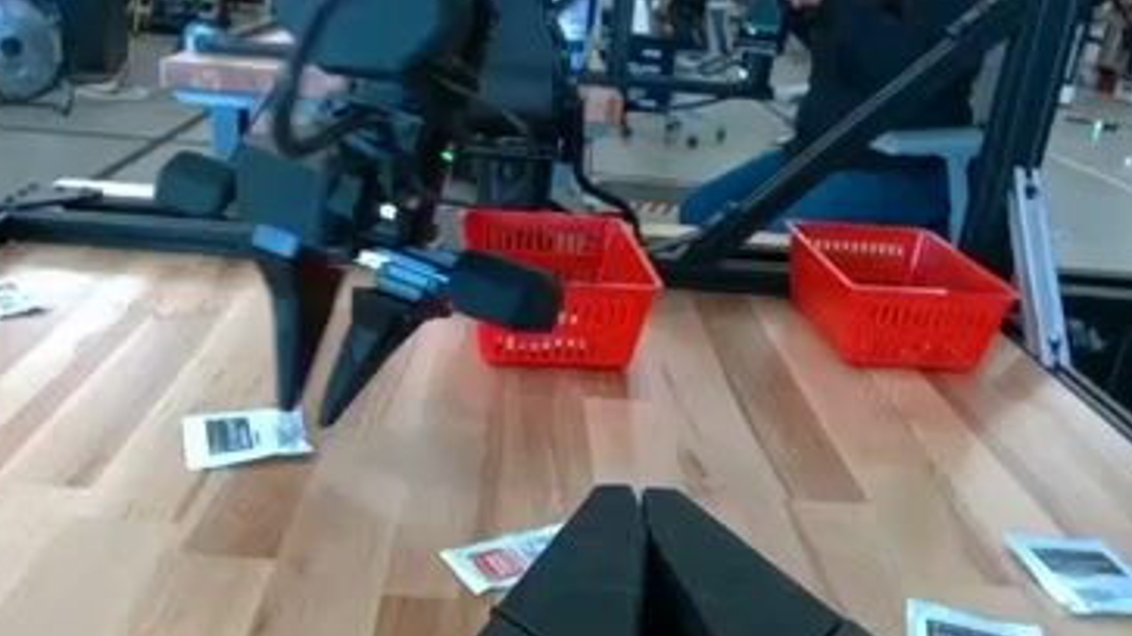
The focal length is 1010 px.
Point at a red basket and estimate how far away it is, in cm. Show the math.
Position in the image: (902, 300)
Endpoints: (792, 291), (1010, 304)
Apparent size = sqrt((1010 - 792)^2 + (304 - 291)^2) = 218 px
Actual size ≈ 14.3 cm
Depth = focal length * actual size / apparent size = 1010 * 14.3 / 218 = 66.3 cm
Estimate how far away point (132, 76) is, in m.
4.568
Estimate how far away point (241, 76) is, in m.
1.754
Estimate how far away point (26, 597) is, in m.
0.375
